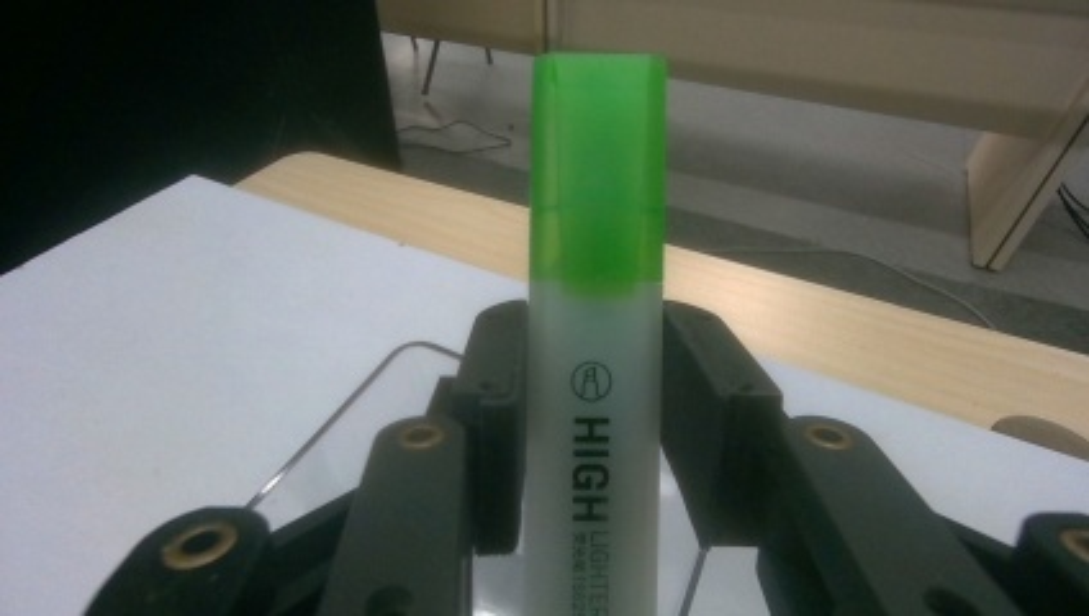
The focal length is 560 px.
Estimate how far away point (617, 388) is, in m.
0.081
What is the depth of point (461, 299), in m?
0.309
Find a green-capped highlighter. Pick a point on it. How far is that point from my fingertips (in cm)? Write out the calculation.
Where the fingertips would meet: at (587, 351), depth ~ 11.2 cm
Green-capped highlighter: at (599, 93), depth ~ 7.8 cm
Ahead = object depth - fingertip depth = 7.8 - 11.2 = -3.4 cm
Right of the fingertips ~ -0.1 cm
Down from the fingertips ~ -3.9 cm
Straight-line distance = sqrt(ahead**2 + right**2 + down**2) = sqrt((-3.4)**2 + (-0.1)**2 + (-3.9)**2) = 5.2 cm
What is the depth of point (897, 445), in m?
0.235
